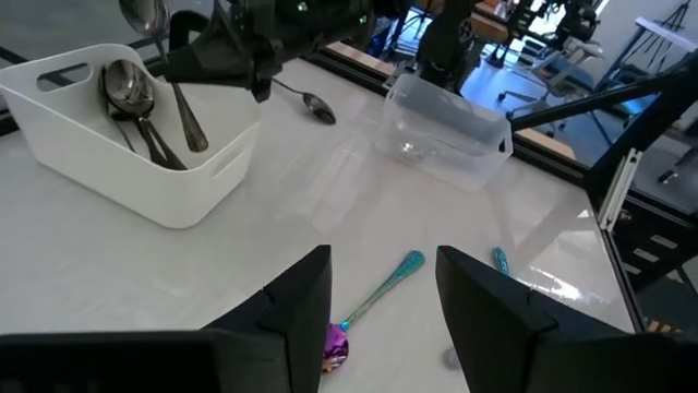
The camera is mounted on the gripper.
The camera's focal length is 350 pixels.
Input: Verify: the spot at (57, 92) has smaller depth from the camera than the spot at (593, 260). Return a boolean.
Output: true
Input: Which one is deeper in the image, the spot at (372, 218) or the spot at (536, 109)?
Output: the spot at (536, 109)
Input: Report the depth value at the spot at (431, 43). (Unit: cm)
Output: 59.8cm
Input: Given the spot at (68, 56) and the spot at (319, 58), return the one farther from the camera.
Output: the spot at (319, 58)
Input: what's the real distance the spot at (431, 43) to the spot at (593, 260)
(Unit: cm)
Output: 43.7cm
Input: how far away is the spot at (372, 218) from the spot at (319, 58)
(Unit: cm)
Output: 42.3cm
